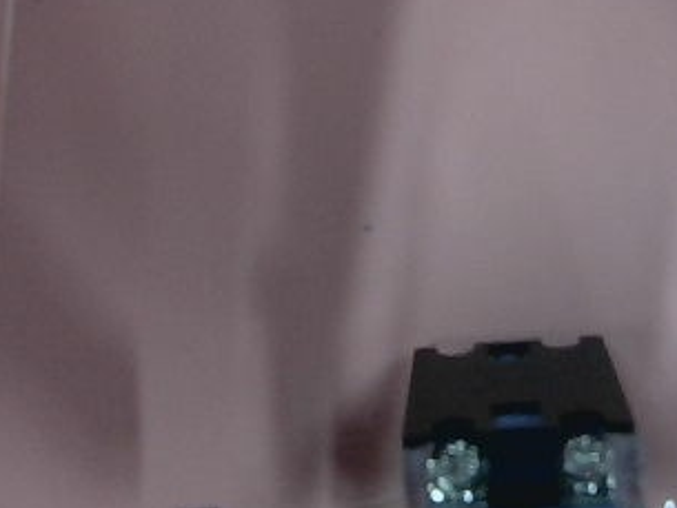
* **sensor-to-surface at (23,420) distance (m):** 0.170
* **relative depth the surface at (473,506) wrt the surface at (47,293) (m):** -0.035
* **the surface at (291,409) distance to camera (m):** 0.166
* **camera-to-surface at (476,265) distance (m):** 0.158
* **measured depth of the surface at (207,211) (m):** 0.159
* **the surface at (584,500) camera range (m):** 0.128
